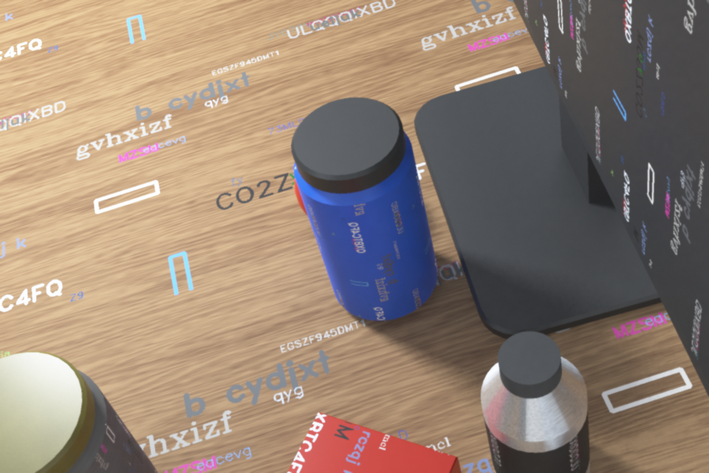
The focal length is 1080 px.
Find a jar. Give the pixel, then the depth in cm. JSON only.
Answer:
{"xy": [365, 207], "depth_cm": 59.3}

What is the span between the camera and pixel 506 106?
2.520 feet

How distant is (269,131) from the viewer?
2.663ft

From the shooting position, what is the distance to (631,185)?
0.538 meters

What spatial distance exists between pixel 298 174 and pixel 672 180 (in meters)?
0.223

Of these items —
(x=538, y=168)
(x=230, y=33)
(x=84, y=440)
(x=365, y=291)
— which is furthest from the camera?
(x=230, y=33)

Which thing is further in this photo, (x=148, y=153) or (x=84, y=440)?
(x=148, y=153)

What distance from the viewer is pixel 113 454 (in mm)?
559

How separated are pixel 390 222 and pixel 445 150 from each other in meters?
0.158

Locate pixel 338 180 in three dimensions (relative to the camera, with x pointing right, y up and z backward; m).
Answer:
(-0.009, 0.030, -0.580)

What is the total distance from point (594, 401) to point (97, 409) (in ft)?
0.913

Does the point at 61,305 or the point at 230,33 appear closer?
the point at 61,305

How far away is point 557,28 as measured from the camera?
0.602 metres

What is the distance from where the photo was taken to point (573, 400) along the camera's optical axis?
0.526 m

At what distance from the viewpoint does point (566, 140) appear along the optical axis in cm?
71.2

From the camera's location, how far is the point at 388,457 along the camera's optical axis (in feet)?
1.938

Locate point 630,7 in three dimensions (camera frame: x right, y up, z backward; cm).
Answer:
(11.7, 9.7, -45.6)

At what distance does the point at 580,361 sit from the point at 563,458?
107 mm
